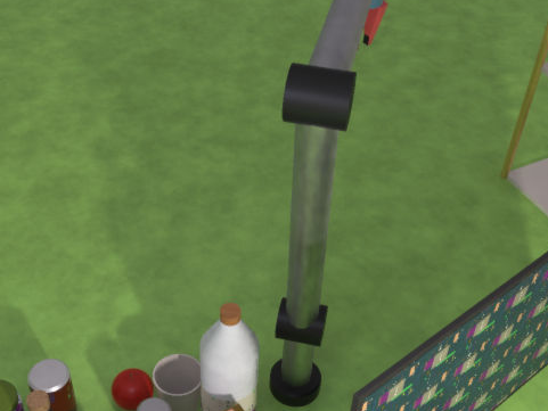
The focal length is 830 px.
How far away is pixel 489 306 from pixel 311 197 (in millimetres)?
254

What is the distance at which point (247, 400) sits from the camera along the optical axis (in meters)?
1.25

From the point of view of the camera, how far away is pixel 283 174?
1.87 metres

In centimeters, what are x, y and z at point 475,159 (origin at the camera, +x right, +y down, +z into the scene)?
(46.8, -10.6, 194.0)

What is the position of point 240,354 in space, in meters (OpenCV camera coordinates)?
(-0.047, 0.213, 1.178)

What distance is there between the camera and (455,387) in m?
1.06

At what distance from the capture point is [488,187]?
6.131 ft

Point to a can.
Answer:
(56, 387)

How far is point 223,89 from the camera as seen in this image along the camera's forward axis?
2108mm

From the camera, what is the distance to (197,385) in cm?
137.2

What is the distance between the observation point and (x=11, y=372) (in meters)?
1.44

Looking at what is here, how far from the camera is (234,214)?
5.787 ft

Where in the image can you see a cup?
[179, 380]
